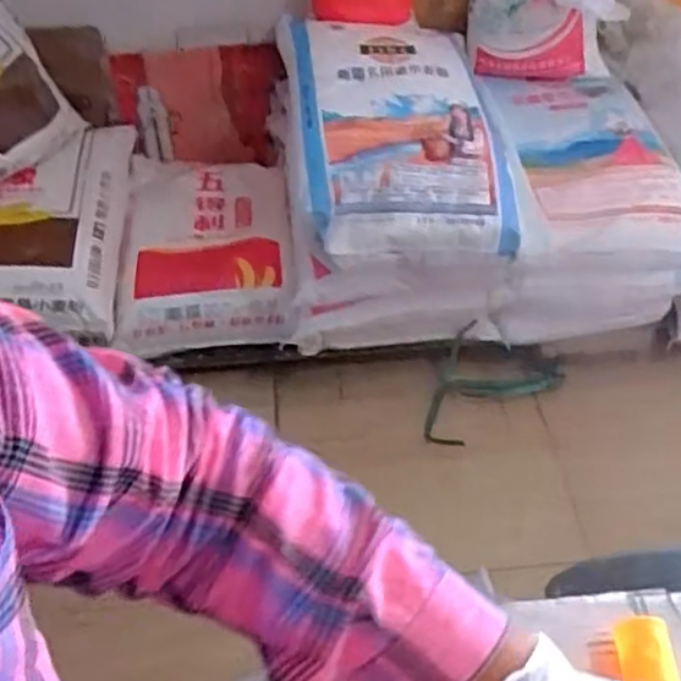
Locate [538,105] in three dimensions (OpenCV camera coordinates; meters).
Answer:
(0.454, -0.538, 1.867)

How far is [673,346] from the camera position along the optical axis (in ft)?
5.88

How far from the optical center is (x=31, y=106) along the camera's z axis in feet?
5.93

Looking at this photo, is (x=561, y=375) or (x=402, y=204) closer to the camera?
(x=402, y=204)

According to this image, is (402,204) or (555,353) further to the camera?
(555,353)

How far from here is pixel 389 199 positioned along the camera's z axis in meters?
1.50

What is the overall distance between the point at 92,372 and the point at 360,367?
5.091ft

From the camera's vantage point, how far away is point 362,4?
1.82 m

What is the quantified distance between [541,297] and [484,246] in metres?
0.27

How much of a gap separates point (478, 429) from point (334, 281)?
436 millimetres

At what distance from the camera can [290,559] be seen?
0.39m

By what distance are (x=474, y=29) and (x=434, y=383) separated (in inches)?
32.30

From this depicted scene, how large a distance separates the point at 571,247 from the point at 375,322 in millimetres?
411

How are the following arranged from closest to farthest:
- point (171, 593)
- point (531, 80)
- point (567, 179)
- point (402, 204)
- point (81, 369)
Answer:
1. point (81, 369)
2. point (171, 593)
3. point (402, 204)
4. point (567, 179)
5. point (531, 80)

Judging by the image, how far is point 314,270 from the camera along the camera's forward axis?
1.59 m

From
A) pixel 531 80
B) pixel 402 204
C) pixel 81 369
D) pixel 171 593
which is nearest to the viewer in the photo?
pixel 81 369

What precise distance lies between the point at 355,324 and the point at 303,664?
1302 millimetres

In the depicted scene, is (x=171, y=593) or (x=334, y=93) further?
(x=334, y=93)

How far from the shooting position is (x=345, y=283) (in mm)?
1579

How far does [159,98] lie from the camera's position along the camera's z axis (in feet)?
6.74

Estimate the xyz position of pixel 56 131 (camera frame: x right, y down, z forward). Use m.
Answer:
(-0.670, -0.494, 1.922)

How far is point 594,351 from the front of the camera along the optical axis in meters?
1.82

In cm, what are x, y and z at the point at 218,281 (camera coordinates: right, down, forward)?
(-26.8, -12.8, 178.3)
